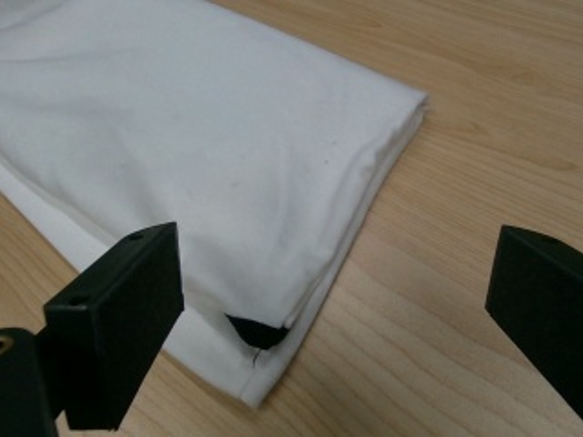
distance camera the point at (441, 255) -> 17 cm
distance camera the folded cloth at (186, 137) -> 22 cm
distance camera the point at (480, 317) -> 16 cm
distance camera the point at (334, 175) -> 20 cm
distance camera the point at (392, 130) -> 21 cm
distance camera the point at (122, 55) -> 25 cm
